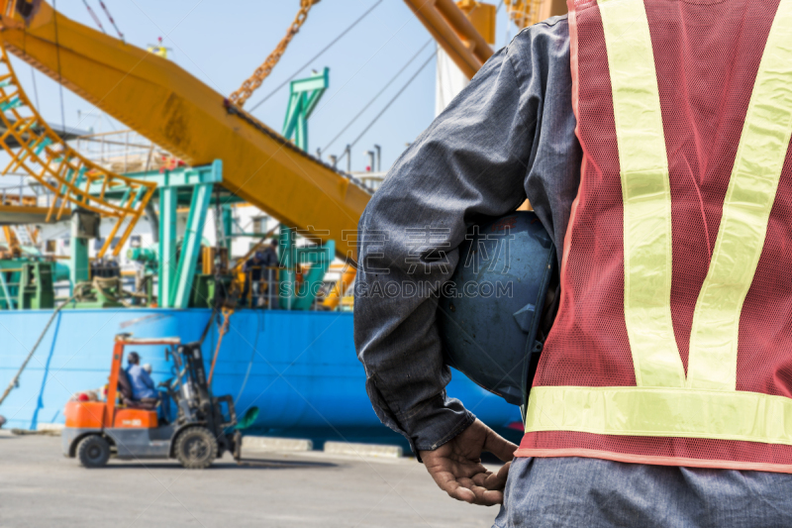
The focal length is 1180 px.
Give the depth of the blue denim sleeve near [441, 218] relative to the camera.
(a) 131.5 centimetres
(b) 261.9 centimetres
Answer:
a
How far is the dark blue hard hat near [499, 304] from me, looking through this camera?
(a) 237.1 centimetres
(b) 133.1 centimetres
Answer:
b
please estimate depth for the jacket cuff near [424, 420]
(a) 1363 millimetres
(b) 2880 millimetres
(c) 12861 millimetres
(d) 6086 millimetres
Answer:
a
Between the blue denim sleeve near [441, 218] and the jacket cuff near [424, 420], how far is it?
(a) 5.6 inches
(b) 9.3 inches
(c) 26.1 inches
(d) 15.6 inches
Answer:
b
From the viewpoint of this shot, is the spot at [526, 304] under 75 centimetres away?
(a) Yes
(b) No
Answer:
b
